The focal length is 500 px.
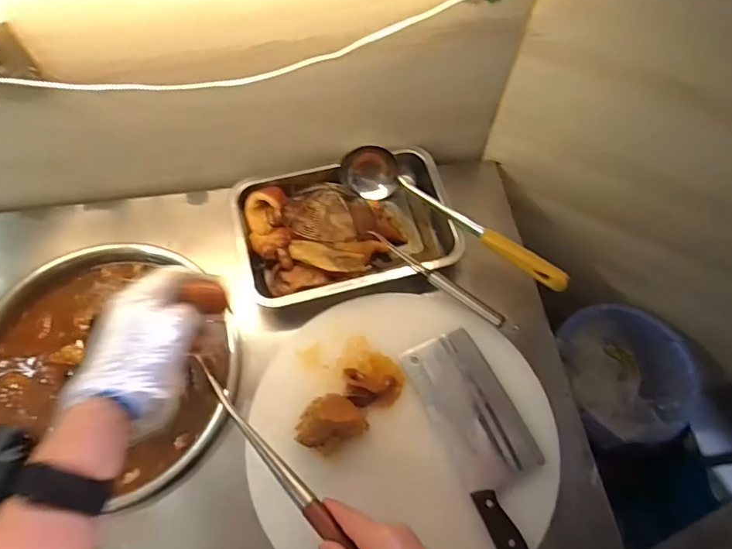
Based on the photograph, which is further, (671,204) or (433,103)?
(671,204)

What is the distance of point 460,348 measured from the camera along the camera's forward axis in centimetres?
64.7

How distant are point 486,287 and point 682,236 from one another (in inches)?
26.86

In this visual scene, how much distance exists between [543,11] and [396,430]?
53.3 centimetres

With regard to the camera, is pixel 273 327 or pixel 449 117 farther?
pixel 449 117

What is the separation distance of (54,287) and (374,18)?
1.830 feet

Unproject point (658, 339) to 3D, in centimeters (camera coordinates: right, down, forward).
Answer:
(53.9, 12.0, 91.8)

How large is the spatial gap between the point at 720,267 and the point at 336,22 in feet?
3.06

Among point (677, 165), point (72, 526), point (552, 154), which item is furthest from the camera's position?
point (552, 154)

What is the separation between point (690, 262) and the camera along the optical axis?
110.5cm

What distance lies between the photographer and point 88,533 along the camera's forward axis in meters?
0.35

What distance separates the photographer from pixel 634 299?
1259mm

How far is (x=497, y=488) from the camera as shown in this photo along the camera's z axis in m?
0.57

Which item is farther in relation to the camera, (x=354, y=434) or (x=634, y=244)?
(x=634, y=244)

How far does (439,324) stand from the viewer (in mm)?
666

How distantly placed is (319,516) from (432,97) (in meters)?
0.63

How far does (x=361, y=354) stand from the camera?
646mm

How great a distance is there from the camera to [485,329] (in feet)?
2.13

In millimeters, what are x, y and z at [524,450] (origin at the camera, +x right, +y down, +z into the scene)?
(187, 208, 587)

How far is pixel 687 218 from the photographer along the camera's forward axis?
3.719 feet

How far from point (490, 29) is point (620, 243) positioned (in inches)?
31.57

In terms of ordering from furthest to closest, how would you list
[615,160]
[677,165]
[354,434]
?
1. [615,160]
2. [677,165]
3. [354,434]

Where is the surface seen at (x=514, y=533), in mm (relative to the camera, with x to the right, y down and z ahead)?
(160, 279, 534)
